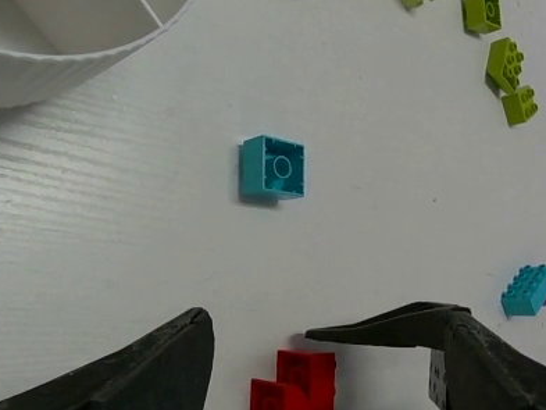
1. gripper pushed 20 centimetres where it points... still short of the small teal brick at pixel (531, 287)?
yes
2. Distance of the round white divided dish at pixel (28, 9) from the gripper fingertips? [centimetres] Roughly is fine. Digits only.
18
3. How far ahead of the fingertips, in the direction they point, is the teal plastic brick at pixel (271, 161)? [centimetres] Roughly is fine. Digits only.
16
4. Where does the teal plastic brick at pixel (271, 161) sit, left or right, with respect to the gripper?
left
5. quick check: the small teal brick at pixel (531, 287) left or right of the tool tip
right
